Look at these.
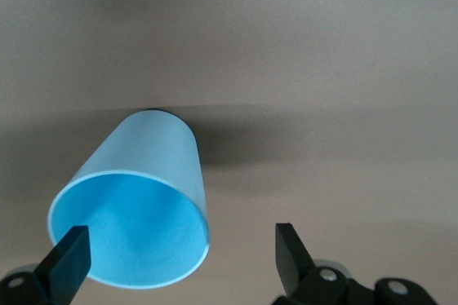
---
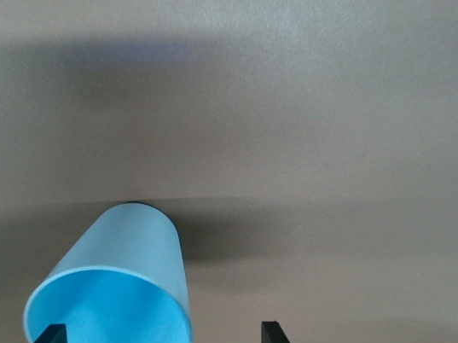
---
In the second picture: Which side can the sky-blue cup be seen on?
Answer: Left
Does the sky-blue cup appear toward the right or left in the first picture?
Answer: Left
